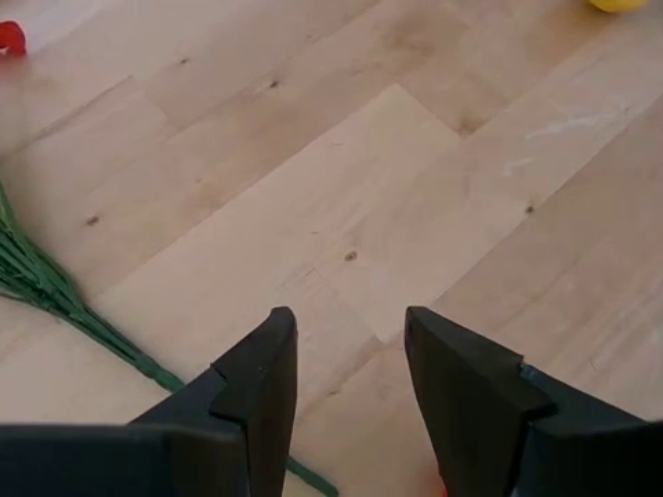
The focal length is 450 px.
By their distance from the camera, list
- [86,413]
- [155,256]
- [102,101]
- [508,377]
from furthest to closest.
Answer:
[102,101], [155,256], [86,413], [508,377]

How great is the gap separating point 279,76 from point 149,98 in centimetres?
6.7

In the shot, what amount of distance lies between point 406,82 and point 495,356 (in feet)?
0.61

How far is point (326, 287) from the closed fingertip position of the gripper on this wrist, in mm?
82

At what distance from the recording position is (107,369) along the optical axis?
17.5 cm

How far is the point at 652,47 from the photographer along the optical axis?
24.5 cm

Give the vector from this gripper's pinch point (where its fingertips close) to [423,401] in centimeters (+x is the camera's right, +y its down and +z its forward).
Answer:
(1.5, 1.1, -1.7)

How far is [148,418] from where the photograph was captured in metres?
0.06

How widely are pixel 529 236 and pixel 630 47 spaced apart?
0.13 m

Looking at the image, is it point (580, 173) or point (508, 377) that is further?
point (580, 173)

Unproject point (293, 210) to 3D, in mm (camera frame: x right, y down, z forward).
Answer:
(-18, -17, 204)

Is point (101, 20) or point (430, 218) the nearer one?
point (430, 218)

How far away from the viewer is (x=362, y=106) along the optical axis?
22.6 cm

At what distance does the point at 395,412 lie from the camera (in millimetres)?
174

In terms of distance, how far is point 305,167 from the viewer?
21.2 cm

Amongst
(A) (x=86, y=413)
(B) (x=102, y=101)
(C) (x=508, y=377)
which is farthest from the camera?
(B) (x=102, y=101)

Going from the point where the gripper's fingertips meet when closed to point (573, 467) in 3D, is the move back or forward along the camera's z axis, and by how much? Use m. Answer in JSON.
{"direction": "back", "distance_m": 0.062}

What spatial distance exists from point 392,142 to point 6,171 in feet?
0.61

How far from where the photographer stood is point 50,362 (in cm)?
17.5

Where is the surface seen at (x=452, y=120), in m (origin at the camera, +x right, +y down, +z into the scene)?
(0.059, -0.063, 0.224)

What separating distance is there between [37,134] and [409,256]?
0.19 m

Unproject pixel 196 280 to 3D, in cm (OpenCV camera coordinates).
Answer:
(-5.8, 1.4, 19.0)

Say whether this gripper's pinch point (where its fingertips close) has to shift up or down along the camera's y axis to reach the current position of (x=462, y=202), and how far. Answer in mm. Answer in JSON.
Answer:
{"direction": "up", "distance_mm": 41}

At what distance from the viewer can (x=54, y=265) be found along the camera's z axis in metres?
0.19

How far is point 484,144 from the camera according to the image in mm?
220

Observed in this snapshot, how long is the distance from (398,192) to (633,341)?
114mm

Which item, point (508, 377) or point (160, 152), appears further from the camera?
point (160, 152)
